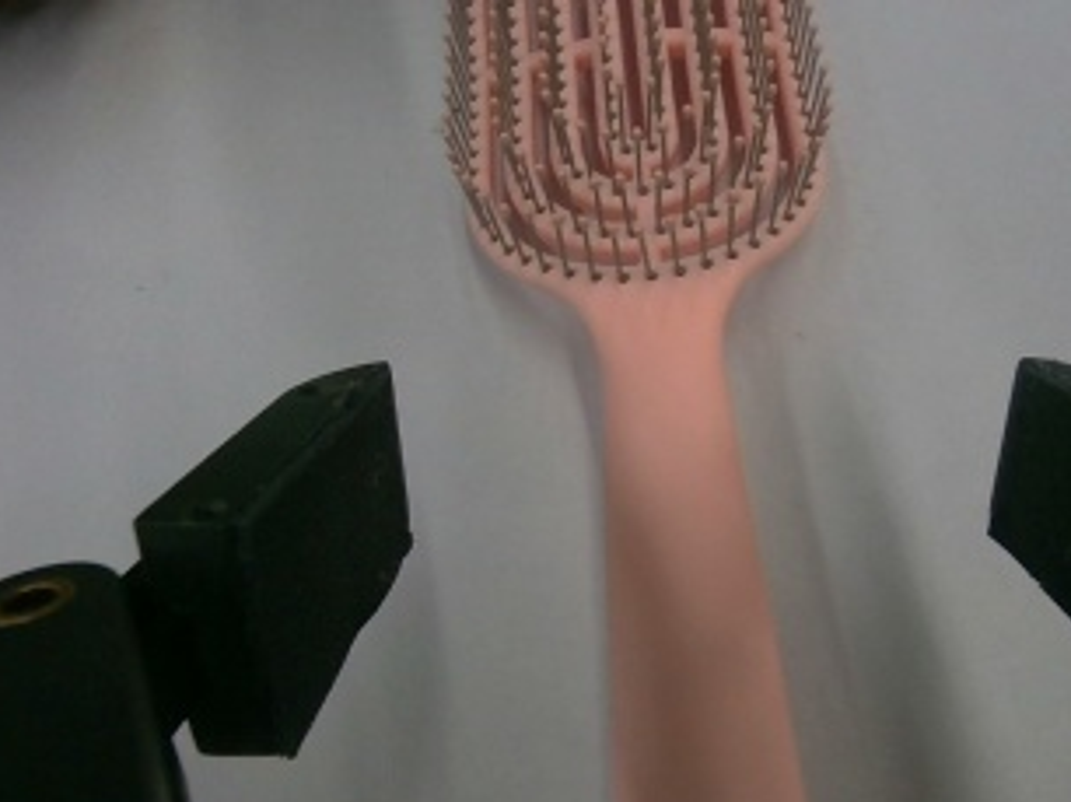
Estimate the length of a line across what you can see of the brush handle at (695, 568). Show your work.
Physical size ≈ 2.0 cm
Opposite edges: (608, 572), (762, 565)
Size in the image = sqrt((762 - 608)^2 + (572 - 565)^2) = 154 px
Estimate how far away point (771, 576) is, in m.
0.14
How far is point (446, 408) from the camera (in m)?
0.15
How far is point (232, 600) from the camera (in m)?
0.07
